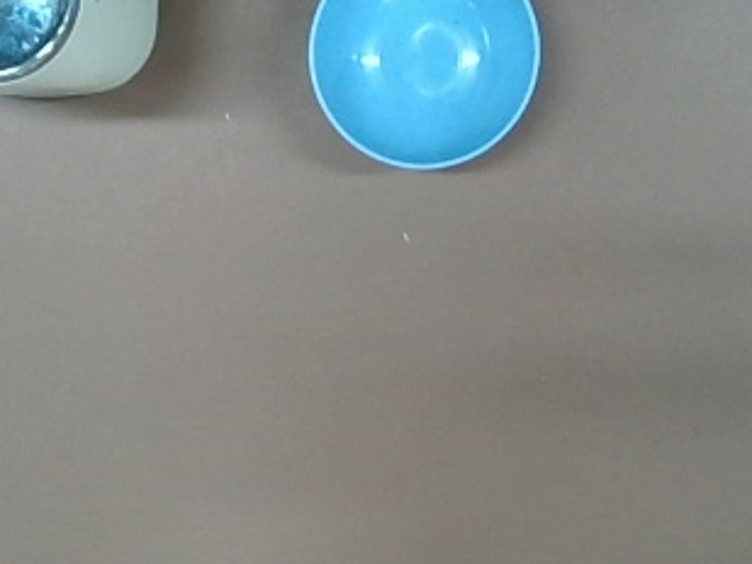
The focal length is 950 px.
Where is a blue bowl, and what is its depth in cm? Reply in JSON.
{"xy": [422, 54], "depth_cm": 59.3}
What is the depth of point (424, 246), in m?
0.623
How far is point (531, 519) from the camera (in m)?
0.647
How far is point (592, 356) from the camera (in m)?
0.630
